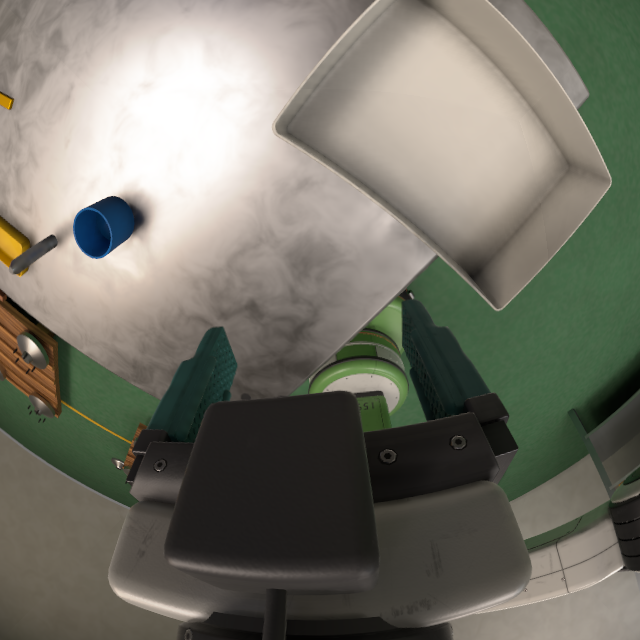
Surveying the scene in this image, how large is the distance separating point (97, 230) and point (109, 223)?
8.2cm

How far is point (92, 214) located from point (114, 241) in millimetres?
77

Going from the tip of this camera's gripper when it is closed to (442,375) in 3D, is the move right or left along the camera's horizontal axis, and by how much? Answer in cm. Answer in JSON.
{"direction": "right", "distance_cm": 4.6}

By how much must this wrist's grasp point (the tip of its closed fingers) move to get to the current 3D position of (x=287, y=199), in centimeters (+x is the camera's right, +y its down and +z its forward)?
(-3.5, -15.1, 17.1)

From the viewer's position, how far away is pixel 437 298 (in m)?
1.411

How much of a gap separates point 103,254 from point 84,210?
0.216 feet

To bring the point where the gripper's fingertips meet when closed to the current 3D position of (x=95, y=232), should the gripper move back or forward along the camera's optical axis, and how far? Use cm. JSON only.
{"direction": "forward", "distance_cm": 16.7}

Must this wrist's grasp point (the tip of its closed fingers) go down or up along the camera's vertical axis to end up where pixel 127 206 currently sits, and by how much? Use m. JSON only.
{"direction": "up", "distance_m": 0.161}

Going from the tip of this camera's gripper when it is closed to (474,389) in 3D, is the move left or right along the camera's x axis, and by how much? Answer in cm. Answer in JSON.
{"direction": "right", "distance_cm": 5.4}

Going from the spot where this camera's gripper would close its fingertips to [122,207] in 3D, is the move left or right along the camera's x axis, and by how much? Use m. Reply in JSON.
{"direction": "left", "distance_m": 0.257}

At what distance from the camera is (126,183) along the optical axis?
0.302m

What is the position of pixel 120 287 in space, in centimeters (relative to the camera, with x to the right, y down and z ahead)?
(-31.9, -5.2, 39.6)

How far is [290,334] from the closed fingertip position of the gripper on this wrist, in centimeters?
29.3

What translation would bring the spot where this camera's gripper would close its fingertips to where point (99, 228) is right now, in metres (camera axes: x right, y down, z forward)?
(-0.319, -0.142, 0.174)

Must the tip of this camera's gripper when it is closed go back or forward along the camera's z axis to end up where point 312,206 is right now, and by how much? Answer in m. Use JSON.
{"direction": "forward", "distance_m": 0.176}

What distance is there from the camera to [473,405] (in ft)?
0.262

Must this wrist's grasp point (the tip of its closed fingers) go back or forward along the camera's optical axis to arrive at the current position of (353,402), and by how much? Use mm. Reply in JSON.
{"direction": "back", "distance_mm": 105}

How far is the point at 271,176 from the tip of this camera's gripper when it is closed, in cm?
23.9

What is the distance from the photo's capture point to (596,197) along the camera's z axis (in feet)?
0.723

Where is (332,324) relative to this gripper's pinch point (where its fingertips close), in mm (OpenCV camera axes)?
(22, -2, 279)
